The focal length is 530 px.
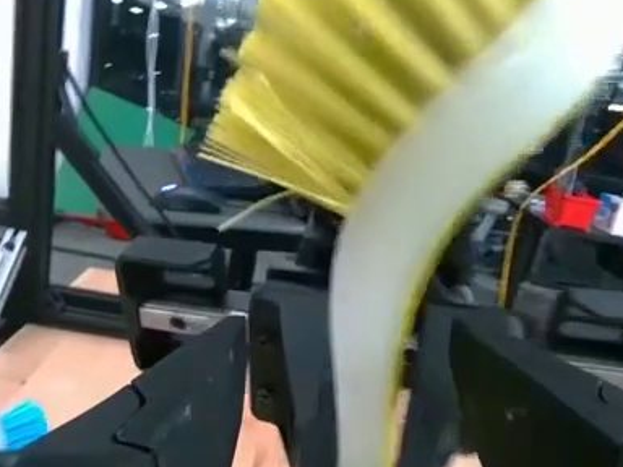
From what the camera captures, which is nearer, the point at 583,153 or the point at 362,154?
the point at 362,154

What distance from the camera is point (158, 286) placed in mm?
191

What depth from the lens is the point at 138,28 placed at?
3157mm

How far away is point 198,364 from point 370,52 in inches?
2.27

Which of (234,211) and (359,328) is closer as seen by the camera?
(359,328)

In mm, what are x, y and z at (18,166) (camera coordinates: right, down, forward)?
(-298, -69, 530)

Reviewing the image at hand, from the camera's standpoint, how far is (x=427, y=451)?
140mm

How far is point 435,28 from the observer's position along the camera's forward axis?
85 millimetres

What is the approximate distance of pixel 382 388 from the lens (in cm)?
10.7

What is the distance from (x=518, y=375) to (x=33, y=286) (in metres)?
0.592

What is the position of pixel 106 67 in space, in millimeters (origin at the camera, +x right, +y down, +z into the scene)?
(-1261, -1021, 3217)

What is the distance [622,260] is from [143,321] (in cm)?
307.2

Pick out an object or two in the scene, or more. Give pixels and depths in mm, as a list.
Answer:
- yellow-green brush (427, 197): 92 mm

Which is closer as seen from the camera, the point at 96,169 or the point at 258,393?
the point at 258,393

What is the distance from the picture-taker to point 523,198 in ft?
8.148

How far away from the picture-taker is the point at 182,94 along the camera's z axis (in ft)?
10.661

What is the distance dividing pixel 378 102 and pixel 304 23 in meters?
0.018

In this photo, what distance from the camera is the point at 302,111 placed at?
9.4 centimetres
